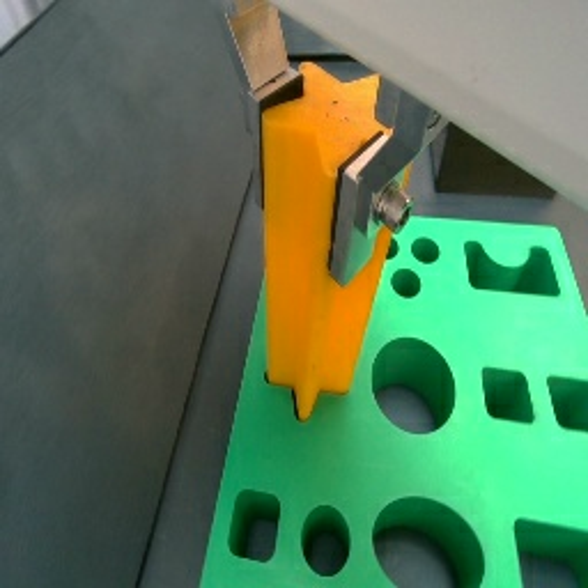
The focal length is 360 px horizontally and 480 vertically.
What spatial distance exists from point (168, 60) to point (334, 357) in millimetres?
311

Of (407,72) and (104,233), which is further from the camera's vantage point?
(104,233)

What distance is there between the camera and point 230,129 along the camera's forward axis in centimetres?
41.4

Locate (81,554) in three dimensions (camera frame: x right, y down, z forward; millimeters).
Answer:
(-123, 116, 213)

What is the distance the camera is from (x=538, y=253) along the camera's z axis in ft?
0.917

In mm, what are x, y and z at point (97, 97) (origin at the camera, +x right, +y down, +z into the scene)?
(-161, -127, 303)

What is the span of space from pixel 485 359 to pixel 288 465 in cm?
13.9

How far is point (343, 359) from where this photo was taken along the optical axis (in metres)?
0.199

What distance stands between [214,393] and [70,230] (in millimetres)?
142

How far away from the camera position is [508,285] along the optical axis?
0.282 metres

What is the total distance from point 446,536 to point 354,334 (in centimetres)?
11.3

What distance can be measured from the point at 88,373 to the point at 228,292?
137mm

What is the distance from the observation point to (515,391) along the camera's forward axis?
235 millimetres

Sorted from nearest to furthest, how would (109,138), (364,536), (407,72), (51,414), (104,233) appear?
1. (407,72)
2. (364,536)
3. (51,414)
4. (104,233)
5. (109,138)

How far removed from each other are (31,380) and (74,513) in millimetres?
66

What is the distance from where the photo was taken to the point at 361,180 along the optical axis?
0.390 ft

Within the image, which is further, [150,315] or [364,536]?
[150,315]

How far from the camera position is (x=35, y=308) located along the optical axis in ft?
0.755

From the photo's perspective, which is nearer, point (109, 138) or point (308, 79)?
point (308, 79)

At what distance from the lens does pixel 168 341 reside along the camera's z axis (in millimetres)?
292

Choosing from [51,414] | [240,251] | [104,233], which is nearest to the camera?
[51,414]

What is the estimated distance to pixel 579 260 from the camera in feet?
1.080

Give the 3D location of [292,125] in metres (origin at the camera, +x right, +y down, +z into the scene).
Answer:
(0.002, -0.045, 0.127)
